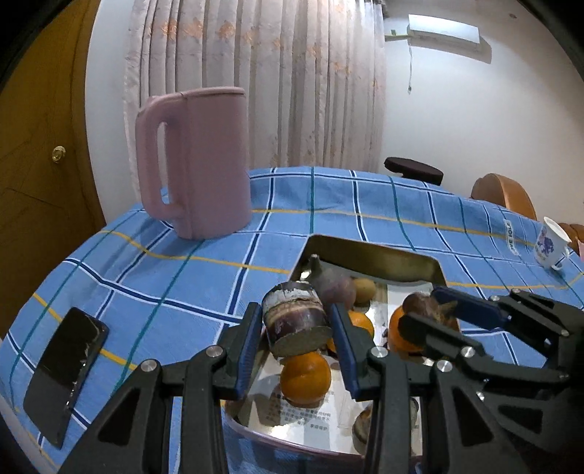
The point at x=255, y=92 — depth? Tell me briefly. It's 95.3cm away.
The point at x=304, y=142 — depth? Tell me briefly. It's 130.0cm away.
The short sugarcane segment at pixel x=296, y=322 — depth? Tell me briefly. It's 10.3cm away.
The metal tray at pixel x=376, y=255 — depth? Tell me briefly. It's 23.4cm away.
The oranges at pixel x=305, y=377 — depth? Tell me briefly. It's 12.3cm away.
The point at x=425, y=210 — depth? Tell me briefly. It's 37.1cm away.
